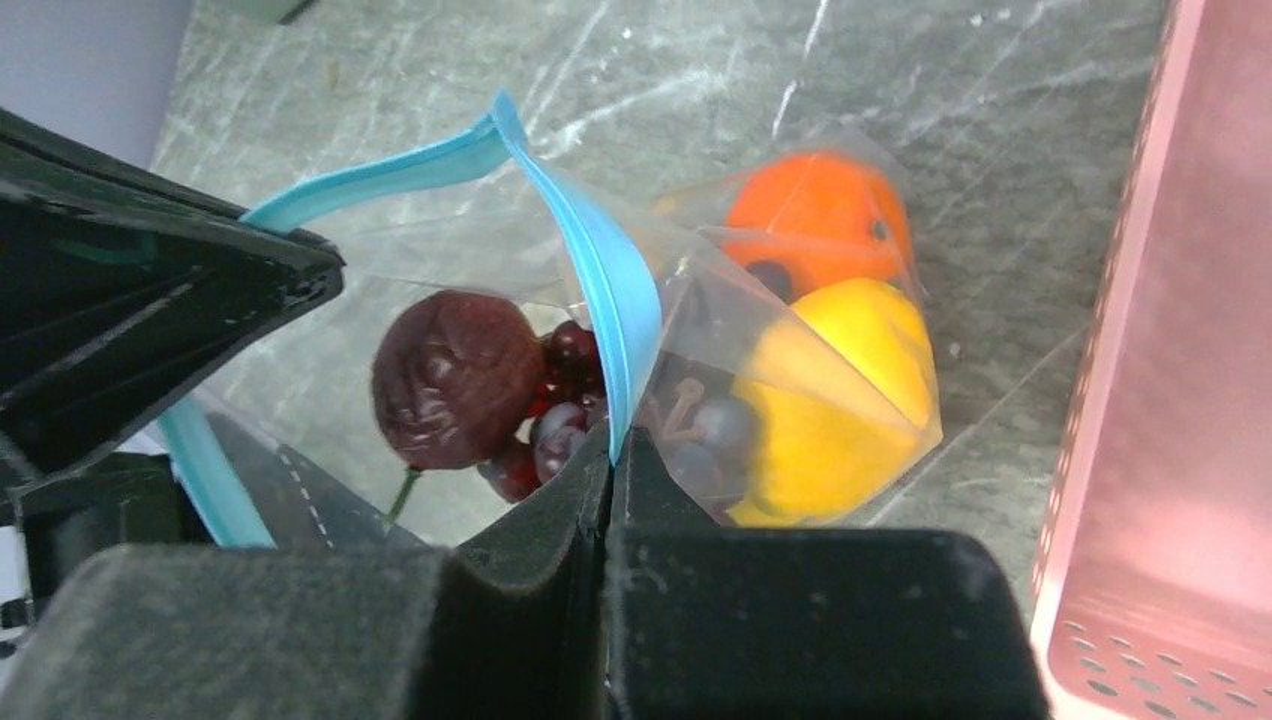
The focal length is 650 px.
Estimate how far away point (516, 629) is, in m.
0.046
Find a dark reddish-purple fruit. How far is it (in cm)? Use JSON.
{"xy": [510, 473], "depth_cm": 21.7}
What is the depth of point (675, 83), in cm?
34.2
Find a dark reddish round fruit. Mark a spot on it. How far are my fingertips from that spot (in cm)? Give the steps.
Where the fingertips would meet: at (622, 439), depth: about 14.9 cm
Dark reddish round fruit: at (456, 368), depth: about 19.9 cm
Ahead = object depth - fingertip depth = 19.9 - 14.9 = 5.0 cm
Right of the fingertips: about -5.3 cm
Down from the fingertips: about -1.5 cm
Distance = sqrt(ahead^2 + right^2 + down^2) = sqrt(5.0^2 + (-5.3)^2 + (-1.5)^2) = 7.4 cm
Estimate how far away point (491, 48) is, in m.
0.393
